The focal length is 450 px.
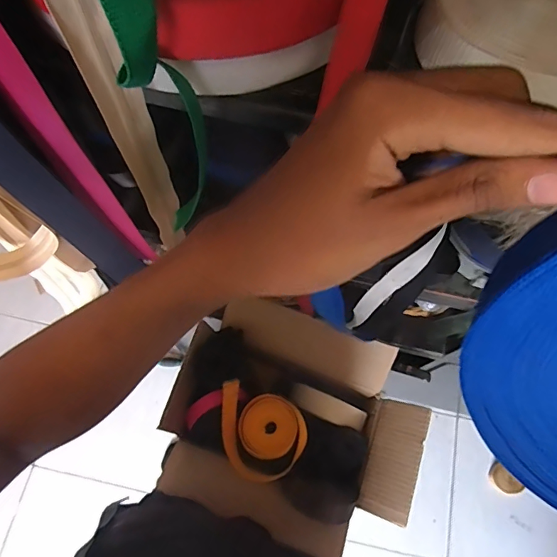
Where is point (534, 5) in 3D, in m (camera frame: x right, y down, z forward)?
(0.152, -0.162, 0.268)

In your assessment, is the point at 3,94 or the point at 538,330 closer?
the point at 538,330

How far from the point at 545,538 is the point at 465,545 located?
0.729ft

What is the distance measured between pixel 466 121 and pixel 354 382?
0.687m

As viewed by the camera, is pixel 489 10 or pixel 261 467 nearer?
pixel 489 10

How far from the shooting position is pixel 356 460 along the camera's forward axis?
0.726 m

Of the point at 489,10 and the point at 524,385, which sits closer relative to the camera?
the point at 524,385

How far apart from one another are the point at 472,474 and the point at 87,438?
111.0cm

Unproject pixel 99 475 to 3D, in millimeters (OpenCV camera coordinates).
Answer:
(-526, 581, 1332)

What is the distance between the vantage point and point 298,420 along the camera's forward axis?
0.689 metres

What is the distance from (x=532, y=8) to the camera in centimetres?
26.7

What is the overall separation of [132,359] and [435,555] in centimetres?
134.5

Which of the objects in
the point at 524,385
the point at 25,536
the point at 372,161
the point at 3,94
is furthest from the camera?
the point at 25,536

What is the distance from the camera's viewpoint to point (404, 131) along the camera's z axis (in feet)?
0.441

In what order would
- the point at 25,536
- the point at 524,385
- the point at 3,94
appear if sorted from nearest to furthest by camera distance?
the point at 524,385 < the point at 3,94 < the point at 25,536

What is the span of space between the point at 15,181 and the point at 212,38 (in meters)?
0.334

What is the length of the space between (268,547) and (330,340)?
32.9 cm

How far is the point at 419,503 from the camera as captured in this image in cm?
130.7

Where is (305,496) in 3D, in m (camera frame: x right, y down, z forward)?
(0.042, 0.342, 0.708)

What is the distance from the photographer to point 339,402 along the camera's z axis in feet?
2.483

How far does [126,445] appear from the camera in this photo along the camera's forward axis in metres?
1.357

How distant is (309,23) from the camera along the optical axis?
23.9 centimetres

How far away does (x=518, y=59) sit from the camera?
0.256 meters
